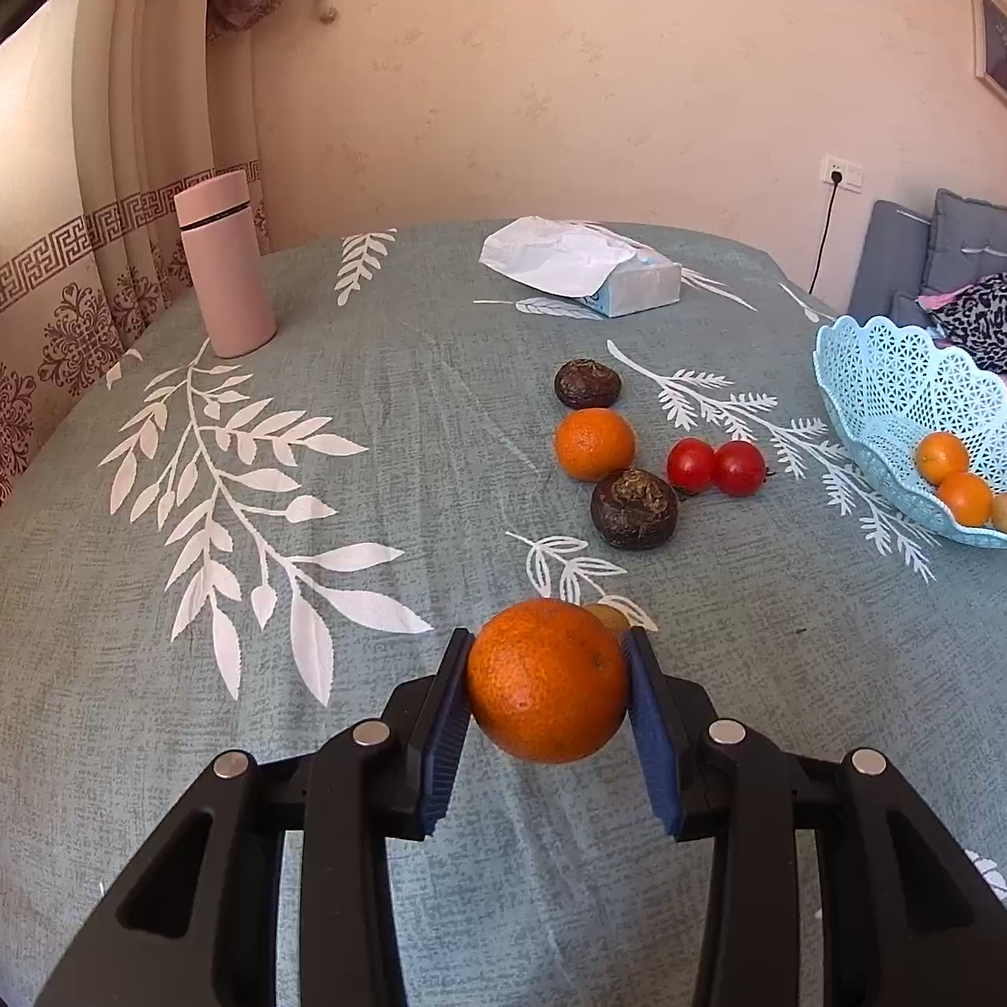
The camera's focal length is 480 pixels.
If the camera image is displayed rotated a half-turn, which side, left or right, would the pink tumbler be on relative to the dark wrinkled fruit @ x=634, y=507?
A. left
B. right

B.

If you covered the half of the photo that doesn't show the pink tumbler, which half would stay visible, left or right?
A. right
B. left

B.

